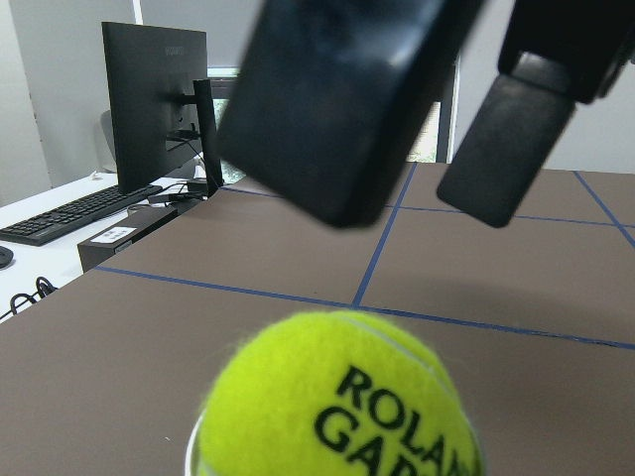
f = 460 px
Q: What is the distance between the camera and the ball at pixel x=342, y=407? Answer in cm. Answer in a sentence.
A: The depth of the ball at pixel x=342, y=407 is 11.0 cm.
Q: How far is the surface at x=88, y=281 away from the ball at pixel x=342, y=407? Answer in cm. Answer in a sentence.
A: Taking depth into account, the surface at x=88, y=281 and the ball at pixel x=342, y=407 are 63.9 cm apart.
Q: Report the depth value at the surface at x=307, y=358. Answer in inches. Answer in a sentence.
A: The distance from the camera to the surface at x=307, y=358 is 4.6 in.
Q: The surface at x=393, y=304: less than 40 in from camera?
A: yes
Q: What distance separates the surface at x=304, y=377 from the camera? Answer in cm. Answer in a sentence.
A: The range from the camera to the surface at x=304, y=377 is 11.3 cm.
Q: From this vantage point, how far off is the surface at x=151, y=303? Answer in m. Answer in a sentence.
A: The surface at x=151, y=303 sits 0.596 m from the camera.
